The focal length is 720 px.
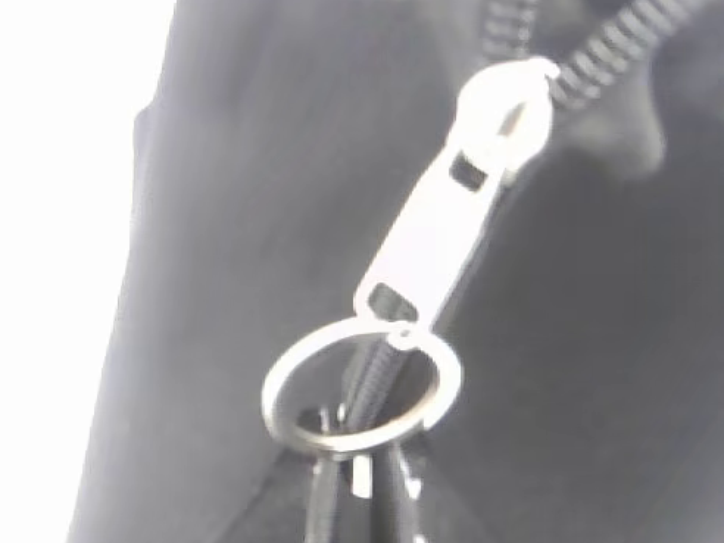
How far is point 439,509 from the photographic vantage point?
0.087 metres

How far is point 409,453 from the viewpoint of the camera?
10.2 centimetres

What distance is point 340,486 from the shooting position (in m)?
0.096

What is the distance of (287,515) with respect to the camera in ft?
0.279

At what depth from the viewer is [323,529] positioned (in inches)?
3.25

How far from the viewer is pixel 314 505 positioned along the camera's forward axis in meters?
0.087

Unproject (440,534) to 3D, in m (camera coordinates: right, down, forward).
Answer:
(0.009, 0.029, 0.081)

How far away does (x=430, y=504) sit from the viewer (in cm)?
8.8

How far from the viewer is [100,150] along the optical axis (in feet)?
0.876

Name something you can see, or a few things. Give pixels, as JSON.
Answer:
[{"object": "zipper", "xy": [459, 202]}, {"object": "silver ring", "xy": [359, 387]}]

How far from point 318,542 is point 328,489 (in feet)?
0.038

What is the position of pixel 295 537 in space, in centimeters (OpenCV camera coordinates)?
(-0.7, 3.0, 8.0)
